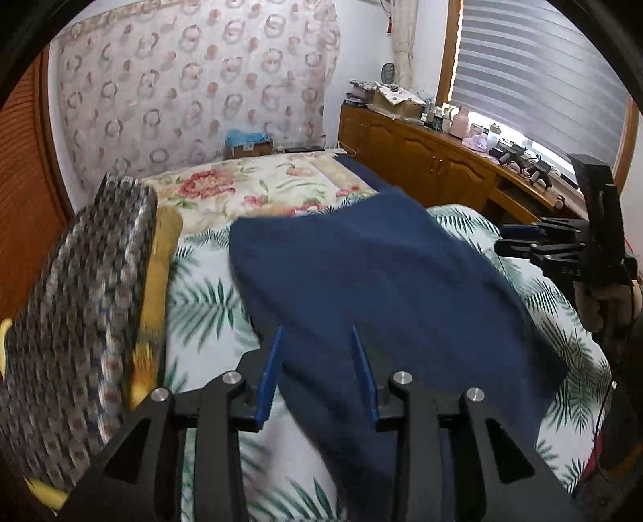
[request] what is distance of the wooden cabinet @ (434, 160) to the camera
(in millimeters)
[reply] 1284 mm
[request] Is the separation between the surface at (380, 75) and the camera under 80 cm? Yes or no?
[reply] No
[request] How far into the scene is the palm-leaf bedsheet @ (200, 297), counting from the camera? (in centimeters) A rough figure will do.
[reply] 22 cm
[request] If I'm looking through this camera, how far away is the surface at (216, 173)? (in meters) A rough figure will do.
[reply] 1.06 m
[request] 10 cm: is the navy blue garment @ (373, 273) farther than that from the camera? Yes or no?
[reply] Yes
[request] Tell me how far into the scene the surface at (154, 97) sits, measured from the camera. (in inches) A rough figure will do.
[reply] 45 in
